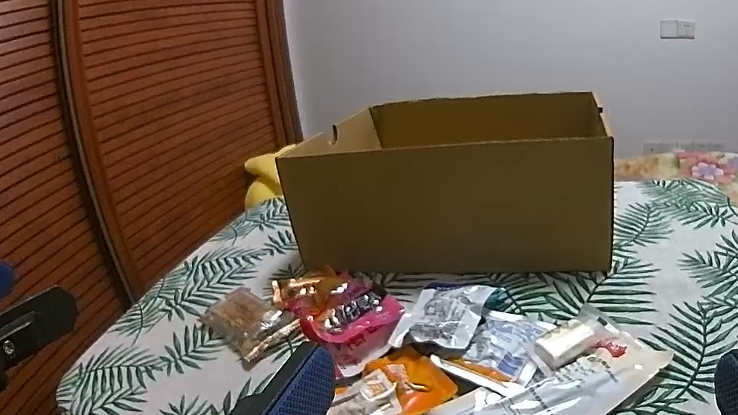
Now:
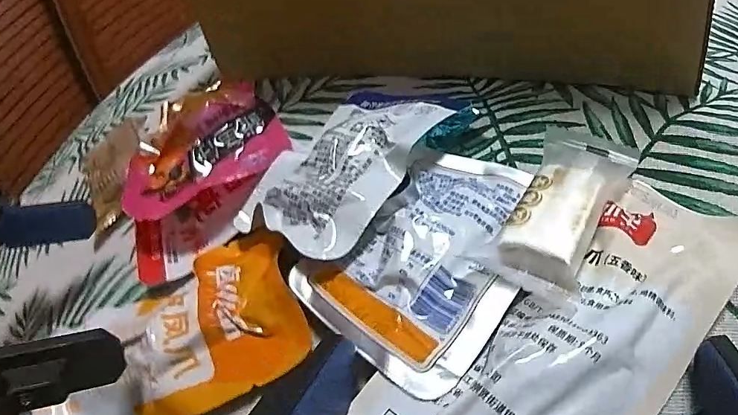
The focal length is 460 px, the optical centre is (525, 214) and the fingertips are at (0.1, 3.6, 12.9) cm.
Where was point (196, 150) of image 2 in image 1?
[345, 309]
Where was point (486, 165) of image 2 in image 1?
[515, 314]
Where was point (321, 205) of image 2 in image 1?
[447, 329]
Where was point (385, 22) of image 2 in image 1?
[437, 241]
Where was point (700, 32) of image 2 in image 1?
[608, 238]
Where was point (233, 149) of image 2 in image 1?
[369, 309]
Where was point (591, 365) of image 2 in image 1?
[576, 390]
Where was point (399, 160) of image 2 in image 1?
[477, 310]
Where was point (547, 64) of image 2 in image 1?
[530, 262]
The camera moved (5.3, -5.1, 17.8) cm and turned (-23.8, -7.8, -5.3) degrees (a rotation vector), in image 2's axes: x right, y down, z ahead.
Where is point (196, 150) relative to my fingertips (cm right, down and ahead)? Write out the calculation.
In image 1: (345, 309)
Lens distortion: too large to triangulate
Depth by eye ≈ 16.3 cm
Right of the camera ≈ -14.5 cm
Down from the camera ≈ -2.8 cm
Offset = (right, down, depth) - fingertips = (-14.5, -2.8, 16.3) - (0.1, 3.6, 12.9) = (-14.6, -6.4, 3.4) cm
Between the fingers? no
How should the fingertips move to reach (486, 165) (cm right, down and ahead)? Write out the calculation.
In image 1: (515, 314)
Lens distortion: small
Corrected for the turn = (515, 314) rotated by (23.8, 7.8, 5.3) degrees = (578, 122)
Shift in x = 578 - 486 = 92 px
Pixels from centre = 578 - 525 = 53 px
Depth = (focal length · move right - pixels from centre · move ahead) / shift = (460 · 5.3 - 53 · 17.8) / 92 = (2438 - 943.4) / 92 = 1494.6 / 92 = 16.2 cm
Right of the camera = (x - centre x) · depth / focal length = (486 - 525) · 16.2 / 460 = -1.4 cm
Down from the camera = (y - centre y) · depth / focal length = (165 - 214) · 16.2 / 460 = -1.7 cm
Offset = (right, down, depth) - fingertips = (-1.4, -1.7, 16.2) - (0.1, 3.6, 12.9) = (-1.5, -5.3, 3.3) cm
Between the fingers? no
